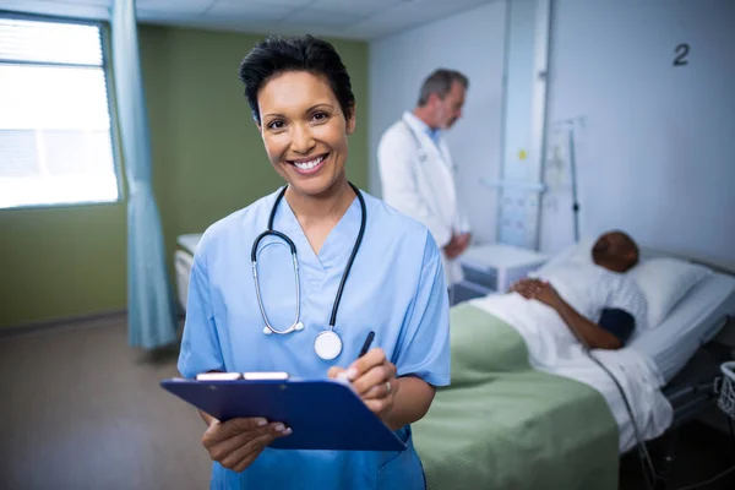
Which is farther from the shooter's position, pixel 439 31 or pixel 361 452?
pixel 439 31

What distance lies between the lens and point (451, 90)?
91.2 inches

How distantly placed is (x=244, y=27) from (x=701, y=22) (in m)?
2.87

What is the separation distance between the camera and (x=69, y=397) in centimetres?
257

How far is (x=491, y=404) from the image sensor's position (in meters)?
1.46

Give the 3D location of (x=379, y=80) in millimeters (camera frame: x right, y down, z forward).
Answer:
(101, -1432, 4242)

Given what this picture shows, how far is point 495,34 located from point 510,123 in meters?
0.57

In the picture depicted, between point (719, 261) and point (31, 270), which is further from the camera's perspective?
point (31, 270)

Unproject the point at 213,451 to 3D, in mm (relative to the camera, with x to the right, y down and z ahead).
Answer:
(-220, 296, 699)

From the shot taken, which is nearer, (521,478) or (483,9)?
(521,478)

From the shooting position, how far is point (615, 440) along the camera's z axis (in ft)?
4.97

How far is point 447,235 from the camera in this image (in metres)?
2.38

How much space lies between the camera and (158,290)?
2.88m

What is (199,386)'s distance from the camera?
565mm

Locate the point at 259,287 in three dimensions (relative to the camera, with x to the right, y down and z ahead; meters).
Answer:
(-0.18, 0.07, 0.82)

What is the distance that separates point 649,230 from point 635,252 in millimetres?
308

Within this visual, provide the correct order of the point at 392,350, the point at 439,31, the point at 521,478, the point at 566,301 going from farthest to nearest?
the point at 439,31 → the point at 566,301 → the point at 521,478 → the point at 392,350

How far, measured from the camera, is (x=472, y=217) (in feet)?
11.3

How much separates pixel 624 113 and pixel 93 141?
337 cm

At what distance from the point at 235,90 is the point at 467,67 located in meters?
1.80

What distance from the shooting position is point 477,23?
3.15 metres

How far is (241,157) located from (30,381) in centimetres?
211

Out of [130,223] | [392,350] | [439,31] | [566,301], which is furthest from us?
[439,31]
